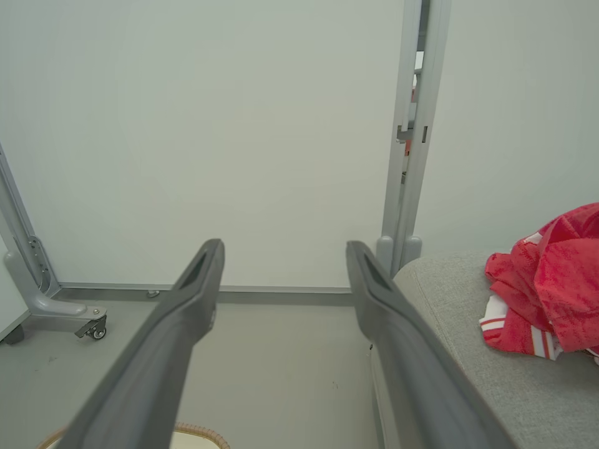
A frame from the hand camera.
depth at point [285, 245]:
771 mm.
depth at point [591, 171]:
668 mm.
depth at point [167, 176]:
697 mm.
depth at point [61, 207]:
732 mm.
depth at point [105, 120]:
641 mm.
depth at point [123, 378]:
60 mm.
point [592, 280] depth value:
235 mm.
